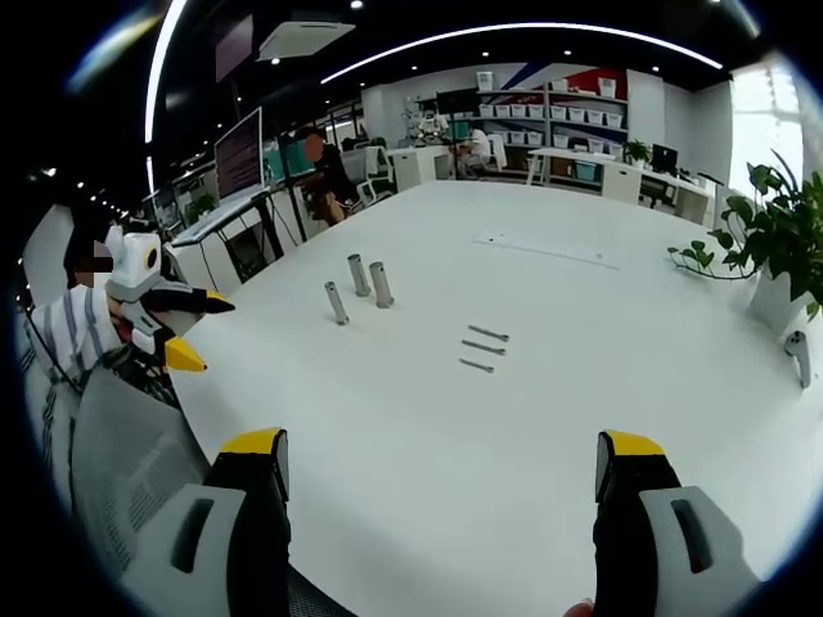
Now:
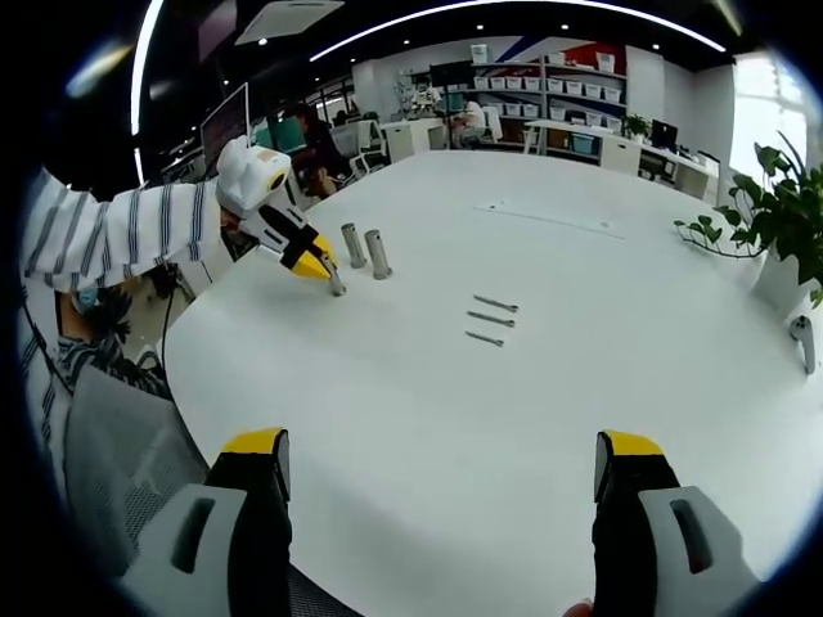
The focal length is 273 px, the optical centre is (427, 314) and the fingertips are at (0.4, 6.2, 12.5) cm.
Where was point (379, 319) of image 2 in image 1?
[381, 345]
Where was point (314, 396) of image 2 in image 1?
[316, 412]
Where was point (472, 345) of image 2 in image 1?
[465, 371]
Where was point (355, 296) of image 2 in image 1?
[358, 323]
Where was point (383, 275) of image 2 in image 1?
[386, 304]
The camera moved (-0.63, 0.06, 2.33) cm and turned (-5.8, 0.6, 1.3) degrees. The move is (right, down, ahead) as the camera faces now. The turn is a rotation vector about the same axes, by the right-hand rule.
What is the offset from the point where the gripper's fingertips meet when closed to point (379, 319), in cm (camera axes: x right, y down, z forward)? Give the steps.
Same point in image 1: (381, 345)
Lens distortion: small
Without the rotation = (381, 345) rotated by (5.8, -0.6, -1.3) degrees = (379, 318)
Shift in y = 318 - 319 = -1 px, too small to triangulate
Estimated depth ≈ 30.0 cm
Right of the camera = (x - centre x) × depth / focal length = (379 - 427) × 30.0 / 273 = -5.3 cm
Down from the camera = (y - centre y) × depth / focal length = (319 - 314) × 30.0 / 273 = 0.5 cm
From the fingertips = (right, down, depth) - fingertips = (-5.3, 0.5, 30.0) - (0.4, 6.2, 12.5) = (-5.7, -5.7, 17.5) cm
Between the fingers? no
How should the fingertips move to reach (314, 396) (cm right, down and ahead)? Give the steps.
Same point in image 1: (316, 412)
Lens distortion: too large to triangulate
Estimated depth ≈ 23.5 cm
Right of the camera ≈ -10.8 cm
Down from the camera ≈ 7.8 cm
From the fingertips = (right, down, depth) - fingertips = (-10.8, 7.8, 23.5) - (0.4, 6.2, 12.5) = (-11.2, 1.6, 11.0) cm
Between the fingers? no
